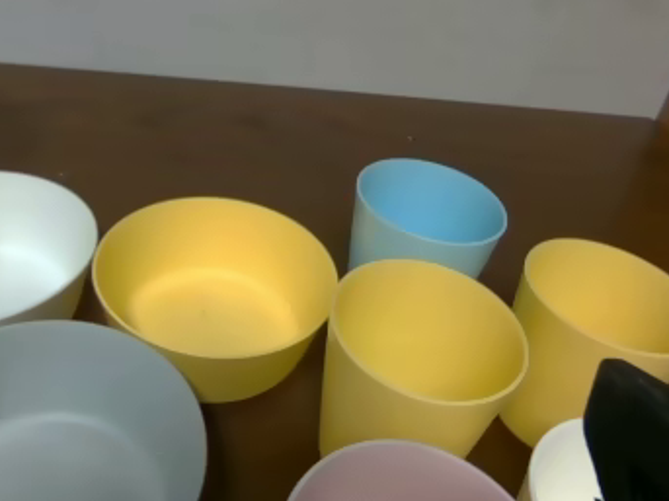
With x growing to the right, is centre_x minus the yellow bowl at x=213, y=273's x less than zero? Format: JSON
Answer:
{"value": "no"}
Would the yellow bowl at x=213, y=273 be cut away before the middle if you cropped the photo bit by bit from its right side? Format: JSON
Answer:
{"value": "no"}
